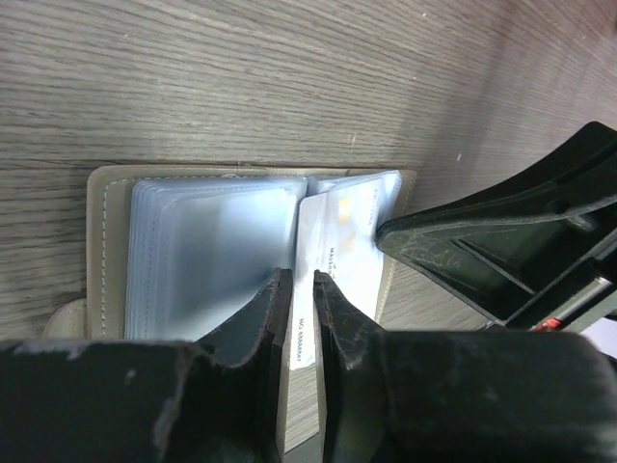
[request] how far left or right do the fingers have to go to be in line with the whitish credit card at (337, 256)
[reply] Right: 0.6 in
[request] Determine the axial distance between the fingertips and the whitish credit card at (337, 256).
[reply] About 0.8 in
